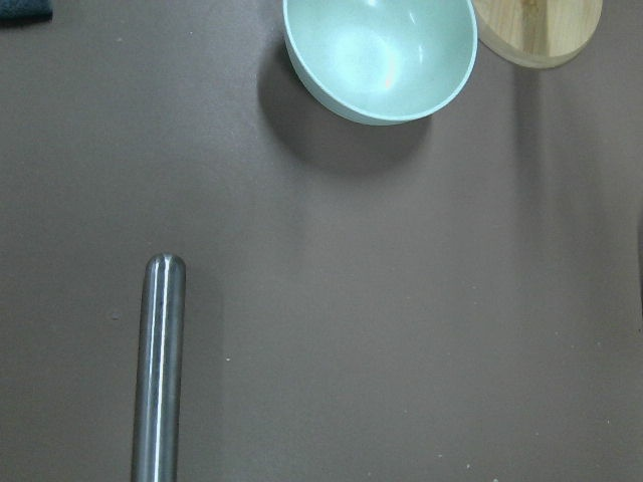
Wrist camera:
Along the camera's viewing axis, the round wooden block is 39 cm out.
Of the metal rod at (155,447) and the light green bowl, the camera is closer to the metal rod.
